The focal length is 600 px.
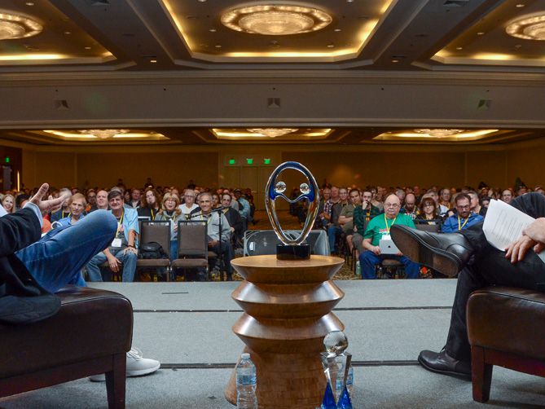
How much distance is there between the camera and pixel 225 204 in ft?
28.1

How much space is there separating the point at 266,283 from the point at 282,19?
8.45m

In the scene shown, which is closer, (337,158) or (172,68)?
(172,68)

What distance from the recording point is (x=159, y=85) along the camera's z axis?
13.2m

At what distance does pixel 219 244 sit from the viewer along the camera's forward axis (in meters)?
6.47

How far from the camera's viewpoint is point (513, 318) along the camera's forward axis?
6.20 feet

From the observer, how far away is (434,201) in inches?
299

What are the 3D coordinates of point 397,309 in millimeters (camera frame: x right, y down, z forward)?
(758, 632, 3608)

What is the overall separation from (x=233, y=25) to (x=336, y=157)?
38.5 feet

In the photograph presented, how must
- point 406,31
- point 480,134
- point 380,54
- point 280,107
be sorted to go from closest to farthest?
point 406,31, point 380,54, point 280,107, point 480,134

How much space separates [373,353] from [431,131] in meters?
16.4

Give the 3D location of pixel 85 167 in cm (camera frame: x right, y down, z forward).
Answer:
(-678, -134, 2199)

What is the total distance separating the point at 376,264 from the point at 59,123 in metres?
10.4

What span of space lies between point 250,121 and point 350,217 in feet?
18.1

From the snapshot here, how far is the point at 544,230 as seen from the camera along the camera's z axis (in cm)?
192

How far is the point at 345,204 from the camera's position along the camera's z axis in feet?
32.5

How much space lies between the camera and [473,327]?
202 centimetres

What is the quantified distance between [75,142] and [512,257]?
19.8 metres

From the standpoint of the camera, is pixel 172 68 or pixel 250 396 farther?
pixel 172 68

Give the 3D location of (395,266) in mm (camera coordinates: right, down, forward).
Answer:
(1183, 591, 5741)

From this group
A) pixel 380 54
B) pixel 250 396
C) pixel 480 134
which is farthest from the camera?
pixel 480 134

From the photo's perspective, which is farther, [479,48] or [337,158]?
[337,158]

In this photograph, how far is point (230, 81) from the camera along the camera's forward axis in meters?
13.0
